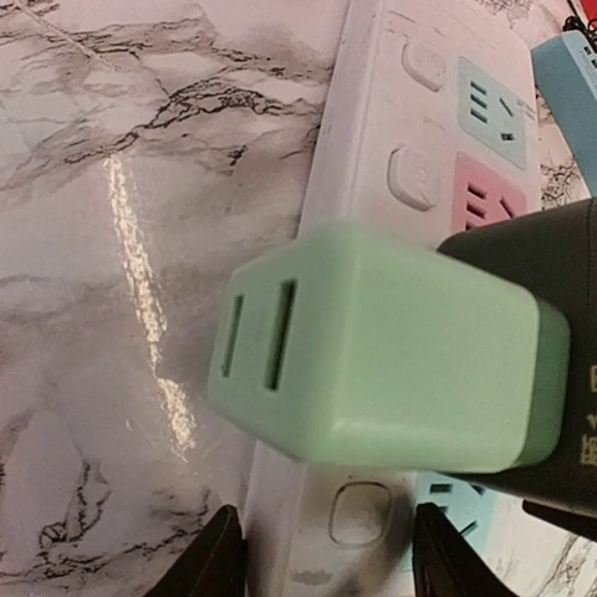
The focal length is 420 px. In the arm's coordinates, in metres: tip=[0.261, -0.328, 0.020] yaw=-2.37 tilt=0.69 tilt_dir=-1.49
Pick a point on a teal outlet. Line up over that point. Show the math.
Teal outlet: at (491, 117)
Spot straight below the gripper: (328, 525)
Offset right in the image: about 0.059 m
Offset up in the image: about 0.117 m
Image right, in the arm's axes = (cos(yaw), sin(yaw)) = (cos(-2.37), sin(-2.37)) = (-0.717, -0.697)
Image up, in the arm's axes = (-sin(yaw), cos(yaw)) = (0.697, -0.717)
Move = offset right * image right + offset up * image up = 0.059 * (-0.717, -0.697) + 0.117 * (0.697, -0.717) = (0.039, -0.125) m
Target = tip + move = (0.261, -0.328) + (0.039, -0.125) = (0.300, -0.453) m
Length of the move = sqrt(0.039^2 + (-0.125)^2) = 0.131 m
Lined up to begin with (within 0.02 m)? 0.131 >= 0.02, so no
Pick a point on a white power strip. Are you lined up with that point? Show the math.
White power strip: at (424, 158)
Spot straight below the gripper: (328, 525)
Offset right in the image: about 0.026 m
Offset up in the image: about 0.092 m
Image right, in the arm's axes = (cos(yaw), sin(yaw)) = (cos(-2.37), sin(-2.37)) = (-0.717, -0.697)
Image up, in the arm's axes = (-sin(yaw), cos(yaw)) = (0.697, -0.717)
Move = offset right * image right + offset up * image up = 0.026 * (-0.717, -0.697) + 0.092 * (0.697, -0.717) = (0.045, -0.084) m
Target = tip + move = (0.261, -0.328) + (0.045, -0.084) = (0.306, -0.412) m
Length of the move = sqrt(0.045^2 + (-0.084)^2) = 0.095 m
Lined up (within 0.02 m)? 0.095 >= 0.02, so no
